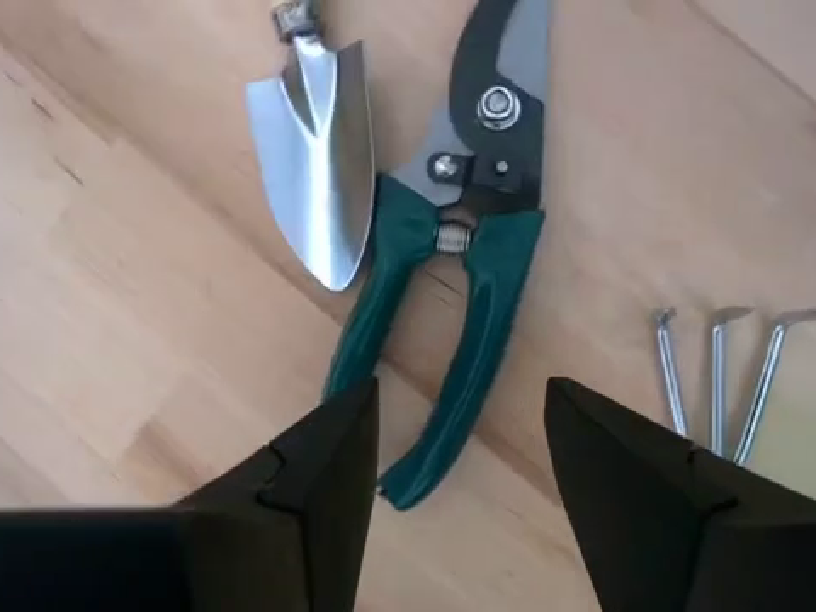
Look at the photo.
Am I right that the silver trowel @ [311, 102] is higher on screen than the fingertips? yes
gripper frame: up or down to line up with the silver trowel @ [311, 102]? up
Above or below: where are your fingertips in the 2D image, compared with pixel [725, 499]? above
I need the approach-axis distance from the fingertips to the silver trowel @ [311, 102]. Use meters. 0.077 meters
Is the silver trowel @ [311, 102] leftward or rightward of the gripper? left
